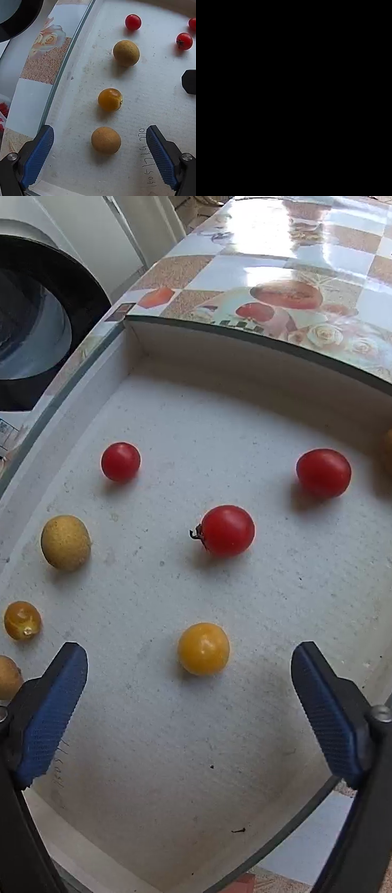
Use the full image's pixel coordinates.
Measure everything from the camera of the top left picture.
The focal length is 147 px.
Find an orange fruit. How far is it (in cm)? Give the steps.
Pixel: (110, 99)
Endpoints: (97, 100), (122, 100)
Apparent size = 122 - 97 = 25 px
Real size: about 2.2 cm
Depth = focal length * real size / apparent size = 147 * 2.2 / 25 = 12.9 cm
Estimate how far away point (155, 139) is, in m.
0.094
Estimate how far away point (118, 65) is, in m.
0.156
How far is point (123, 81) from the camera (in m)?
0.150
